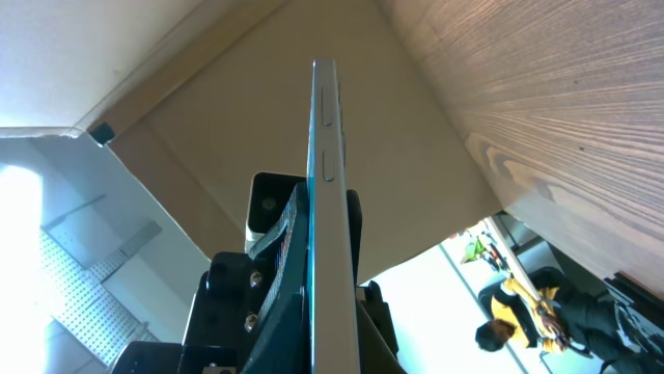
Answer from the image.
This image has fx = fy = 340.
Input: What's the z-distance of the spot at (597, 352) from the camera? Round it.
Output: 177 centimeters
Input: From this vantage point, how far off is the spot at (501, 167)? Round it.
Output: 60 centimeters
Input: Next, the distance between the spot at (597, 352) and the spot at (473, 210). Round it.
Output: 167 centimeters
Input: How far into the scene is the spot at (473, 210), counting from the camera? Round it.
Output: 81 centimeters
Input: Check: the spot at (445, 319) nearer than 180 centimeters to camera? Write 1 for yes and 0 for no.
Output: 0
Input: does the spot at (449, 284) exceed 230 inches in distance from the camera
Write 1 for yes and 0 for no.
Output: 0
